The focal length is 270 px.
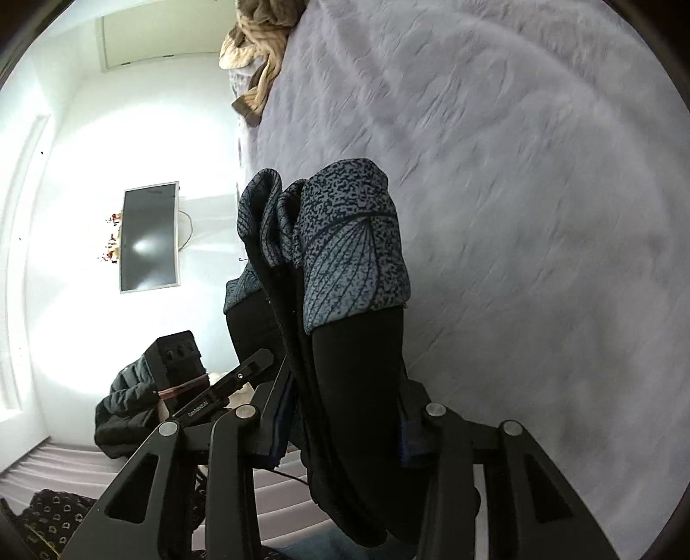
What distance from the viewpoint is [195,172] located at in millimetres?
1439

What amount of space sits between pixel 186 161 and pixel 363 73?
5.722ft

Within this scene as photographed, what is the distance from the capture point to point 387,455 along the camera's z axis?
7.5 cm

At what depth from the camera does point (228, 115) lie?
153.7 centimetres

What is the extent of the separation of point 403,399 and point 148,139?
211.6cm

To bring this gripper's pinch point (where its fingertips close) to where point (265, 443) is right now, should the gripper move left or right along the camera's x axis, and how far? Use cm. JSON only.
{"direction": "left", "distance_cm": 2.3}

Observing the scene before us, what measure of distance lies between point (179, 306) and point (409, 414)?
1.647m

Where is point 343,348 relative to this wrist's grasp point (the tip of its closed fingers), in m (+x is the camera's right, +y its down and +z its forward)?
(-0.001, -0.020, -0.052)

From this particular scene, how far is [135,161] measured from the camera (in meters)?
1.201

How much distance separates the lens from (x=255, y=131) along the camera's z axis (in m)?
0.576

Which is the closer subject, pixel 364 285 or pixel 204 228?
pixel 364 285

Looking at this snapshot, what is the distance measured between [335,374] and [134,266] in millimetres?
1661

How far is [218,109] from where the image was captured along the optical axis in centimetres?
149.8

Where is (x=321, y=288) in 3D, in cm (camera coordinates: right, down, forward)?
(-0.7, -0.1, 8.1)

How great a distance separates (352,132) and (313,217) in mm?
206

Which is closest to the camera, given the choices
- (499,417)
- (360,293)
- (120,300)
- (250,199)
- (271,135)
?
(360,293)

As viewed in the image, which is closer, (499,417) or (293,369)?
(293,369)

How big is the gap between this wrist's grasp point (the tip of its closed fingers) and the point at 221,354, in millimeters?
1603

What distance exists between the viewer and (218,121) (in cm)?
150.3

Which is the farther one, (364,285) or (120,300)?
(120,300)

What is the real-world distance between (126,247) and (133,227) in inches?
5.18

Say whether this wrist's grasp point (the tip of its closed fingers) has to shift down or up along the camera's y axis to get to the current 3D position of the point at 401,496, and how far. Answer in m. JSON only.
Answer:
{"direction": "down", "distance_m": 0.038}

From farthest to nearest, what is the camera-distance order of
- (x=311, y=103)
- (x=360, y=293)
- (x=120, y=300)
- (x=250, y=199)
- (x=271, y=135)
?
(x=120, y=300), (x=271, y=135), (x=311, y=103), (x=250, y=199), (x=360, y=293)

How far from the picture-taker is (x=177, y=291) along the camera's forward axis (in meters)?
1.374

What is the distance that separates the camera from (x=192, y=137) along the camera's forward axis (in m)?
1.412

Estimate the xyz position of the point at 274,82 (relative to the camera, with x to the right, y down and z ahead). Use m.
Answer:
(-0.159, -0.483, 0.452)

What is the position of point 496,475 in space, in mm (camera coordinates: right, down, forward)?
(44, 53, 53)
